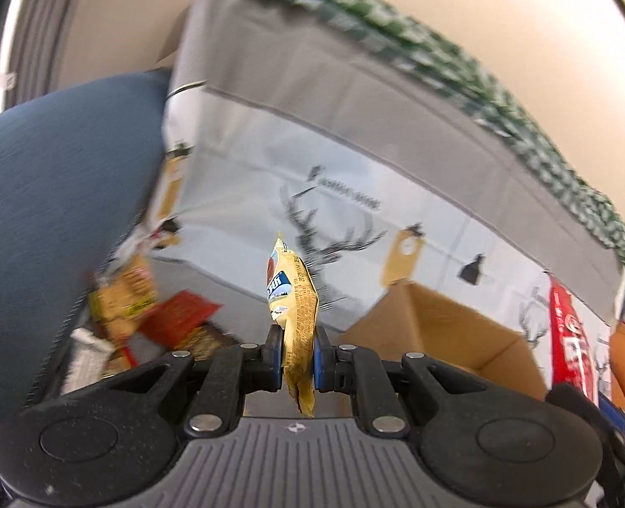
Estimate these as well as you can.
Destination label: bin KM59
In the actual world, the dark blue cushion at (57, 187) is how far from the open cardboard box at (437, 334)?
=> About 46.9 cm.
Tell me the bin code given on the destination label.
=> KM59
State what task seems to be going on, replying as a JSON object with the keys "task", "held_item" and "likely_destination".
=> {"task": "moving packaged items, probably into a box", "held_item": "yellow packet", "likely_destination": "open cardboard box"}
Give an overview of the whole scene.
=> A black gripper holds a yellow packet above a surface covered by a grey and white cloth printed with deer heads and tags. An open cardboard box sits to the right, and a group of colourful wrapped packets lies to the left. A dark blue padded object is at the left edge.
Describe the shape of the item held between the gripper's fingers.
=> It is long and narrow as seen from here, with a pointed top.
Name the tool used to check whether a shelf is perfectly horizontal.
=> A spirit level
